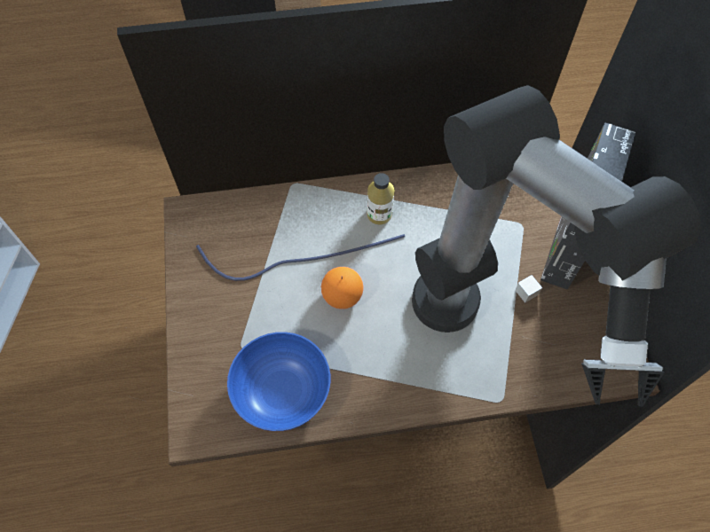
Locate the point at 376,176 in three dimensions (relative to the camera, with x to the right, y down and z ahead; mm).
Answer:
(43, -176, 1360)

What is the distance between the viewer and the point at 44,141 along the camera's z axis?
2721mm

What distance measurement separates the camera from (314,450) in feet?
7.030

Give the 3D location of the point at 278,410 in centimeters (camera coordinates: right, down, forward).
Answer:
(-14.1, 26.6, 125.9)

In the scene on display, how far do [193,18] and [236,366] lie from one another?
1.261 m

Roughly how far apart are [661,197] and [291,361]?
0.725 m

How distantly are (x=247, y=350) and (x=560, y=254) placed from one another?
61.1 cm

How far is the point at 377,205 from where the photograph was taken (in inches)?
54.78

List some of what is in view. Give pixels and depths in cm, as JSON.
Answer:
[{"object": "bowl", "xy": [279, 381], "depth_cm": 128.6}, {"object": "cube", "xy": [528, 288], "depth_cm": 134.7}]

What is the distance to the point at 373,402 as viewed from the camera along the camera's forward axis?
127.3 centimetres

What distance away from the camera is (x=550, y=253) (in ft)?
4.530

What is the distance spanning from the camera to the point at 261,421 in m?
1.229

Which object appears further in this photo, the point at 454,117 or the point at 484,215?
the point at 484,215

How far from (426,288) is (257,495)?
3.517 feet

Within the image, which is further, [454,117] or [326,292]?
[326,292]

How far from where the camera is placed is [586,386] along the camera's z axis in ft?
4.225

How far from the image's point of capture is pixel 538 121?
85.0 cm

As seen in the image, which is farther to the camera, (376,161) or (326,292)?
(376,161)
